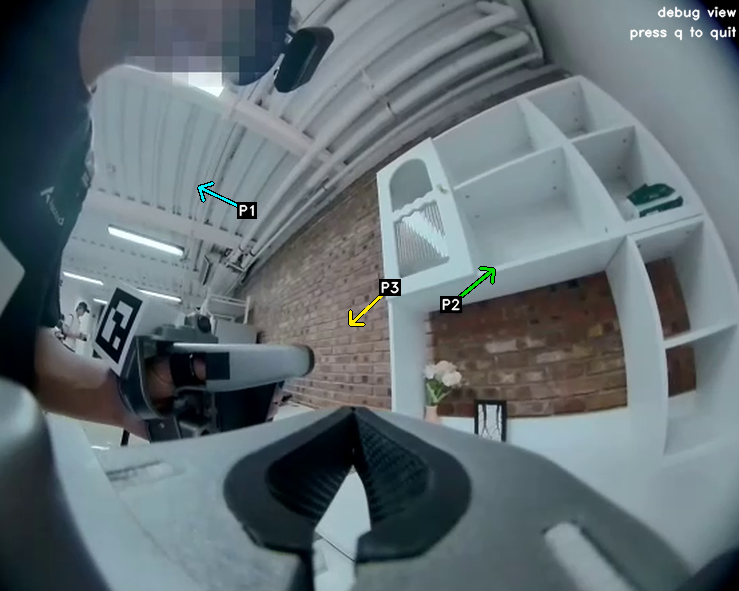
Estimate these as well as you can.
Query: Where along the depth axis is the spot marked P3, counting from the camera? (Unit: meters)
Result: 1.31
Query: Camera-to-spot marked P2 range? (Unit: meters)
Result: 0.51
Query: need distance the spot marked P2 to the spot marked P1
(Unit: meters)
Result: 3.03
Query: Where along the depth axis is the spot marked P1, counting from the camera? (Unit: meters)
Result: 1.84
